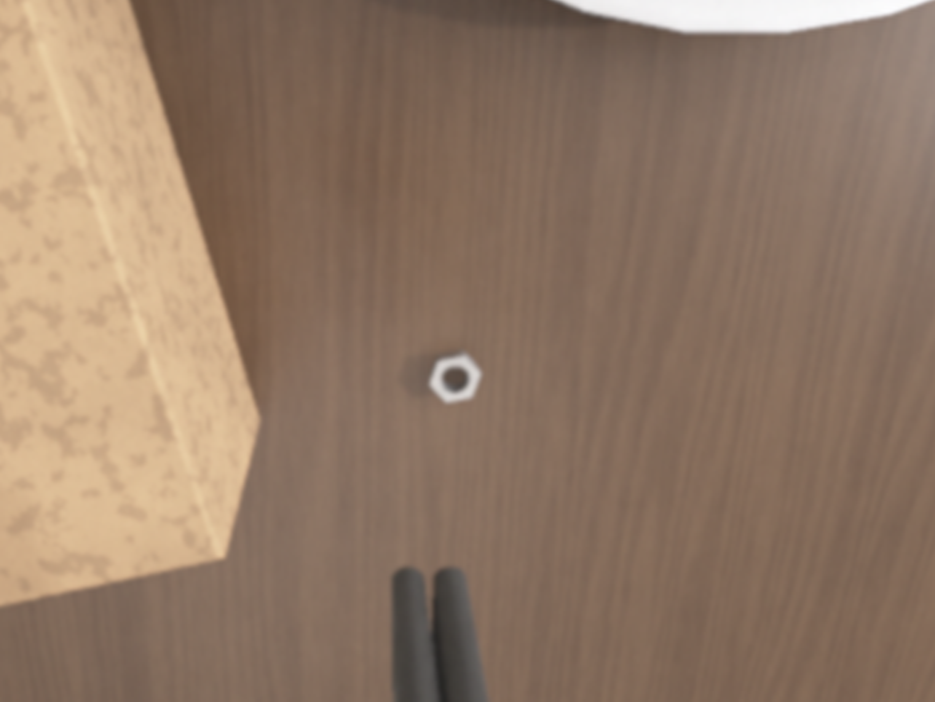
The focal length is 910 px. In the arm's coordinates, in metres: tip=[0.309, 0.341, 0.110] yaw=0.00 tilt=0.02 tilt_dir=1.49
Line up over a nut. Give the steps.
Nut: pixel (464, 384)
Where the gripper would land: (398, 370)
Offset right in the image ≈ 0.015 m
Offset up in the image ≈ -0.003 m
Image right, in the arm's axes = (cos(yaw), sin(yaw)) = (cos(0.00), sin(0.00)) = (1.000, 0.000)
Image up, in the arm's axes = (-sin(yaw), cos(yaw)) = (0.000, 1.000)
Move = offset right × image right + offset up × image up = 0.015 × (1.000, 0.000) + (-0.003) × (0.000, 1.000) = (0.015, -0.003) m
New position = tip + move = (0.309, 0.341) + (0.015, -0.003) = (0.324, 0.338) m
Length of the move = √(0.015² + (-0.003)²) = 0.015 m
Lined up before the move (within 0.02 m)? 0.015 < 0.02, so yes
